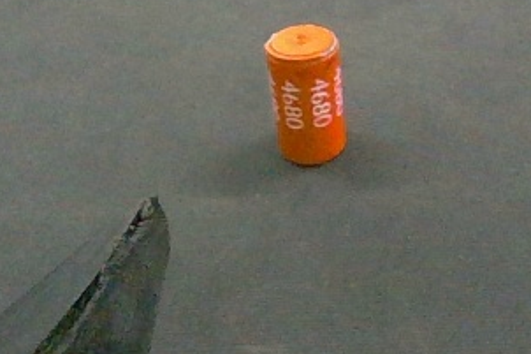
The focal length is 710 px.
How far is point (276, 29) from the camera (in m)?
0.607
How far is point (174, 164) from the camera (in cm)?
45.0
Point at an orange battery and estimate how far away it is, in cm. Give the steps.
Location: (303, 53)
Opposite edges: (299, 25), (315, 165)
Apparent size = √((315 - 299)² + (165 - 25)²) = 141 px
Physical size ≈ 8.8 cm
Depth = focal length × physical size / apparent size = 710 × 8.8 / 141 = 44.3 cm
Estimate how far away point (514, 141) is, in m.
0.460
